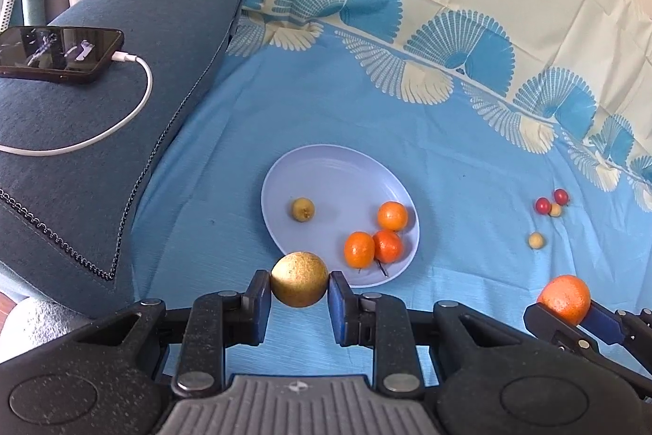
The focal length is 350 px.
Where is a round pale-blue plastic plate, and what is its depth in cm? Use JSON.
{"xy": [346, 184], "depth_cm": 43.7}
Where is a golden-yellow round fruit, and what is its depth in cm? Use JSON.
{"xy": [299, 275], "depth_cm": 13.1}
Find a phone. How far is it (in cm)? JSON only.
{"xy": [63, 54], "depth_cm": 23.8}
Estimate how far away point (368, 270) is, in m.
0.38
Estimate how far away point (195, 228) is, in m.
0.36
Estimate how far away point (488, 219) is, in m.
0.47
